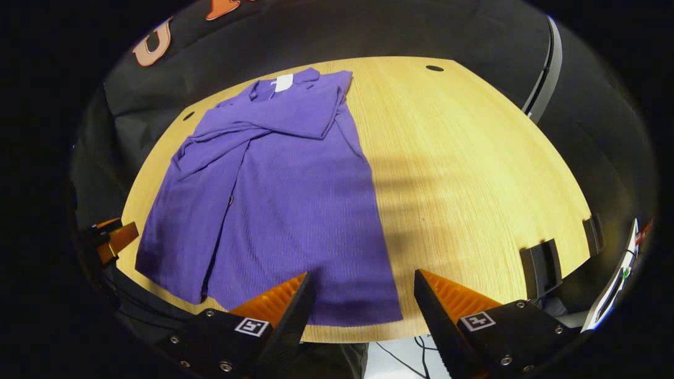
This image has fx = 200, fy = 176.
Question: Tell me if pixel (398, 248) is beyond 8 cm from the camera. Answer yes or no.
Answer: yes

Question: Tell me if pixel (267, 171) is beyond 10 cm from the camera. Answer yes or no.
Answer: yes

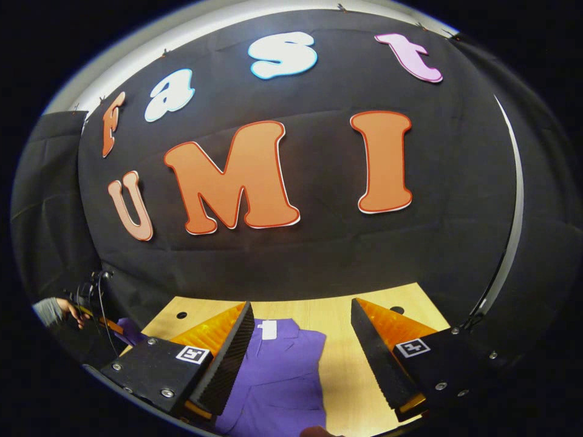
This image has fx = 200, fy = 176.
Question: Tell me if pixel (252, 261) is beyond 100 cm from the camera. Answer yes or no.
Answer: no

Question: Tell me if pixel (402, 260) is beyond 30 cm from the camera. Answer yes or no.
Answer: yes

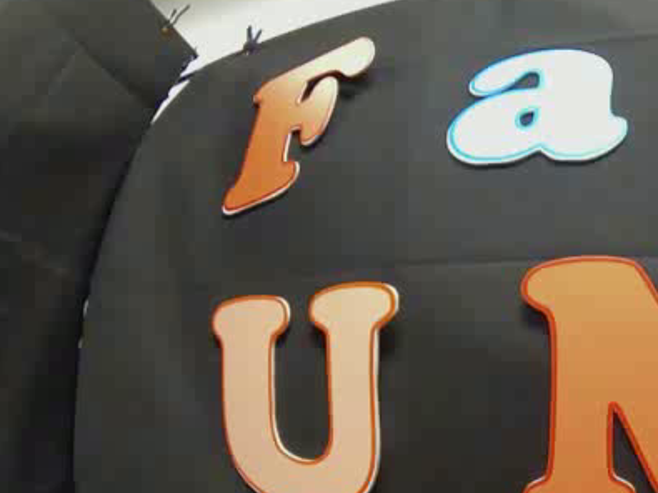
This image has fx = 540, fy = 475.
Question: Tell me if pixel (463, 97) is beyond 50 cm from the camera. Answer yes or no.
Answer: yes

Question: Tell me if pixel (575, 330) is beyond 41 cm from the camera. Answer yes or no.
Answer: yes

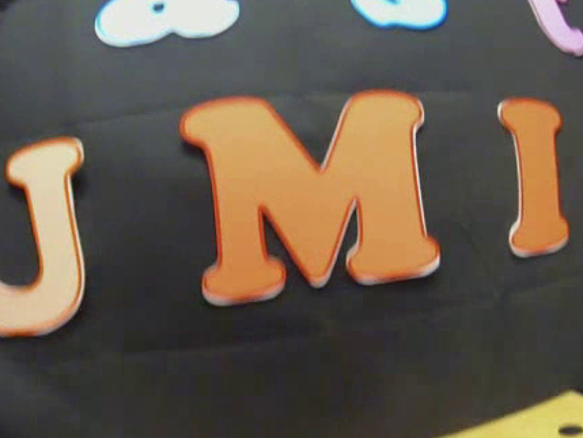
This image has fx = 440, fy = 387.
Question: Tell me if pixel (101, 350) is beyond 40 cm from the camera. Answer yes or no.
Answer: yes

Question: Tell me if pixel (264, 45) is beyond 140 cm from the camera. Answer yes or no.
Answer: no

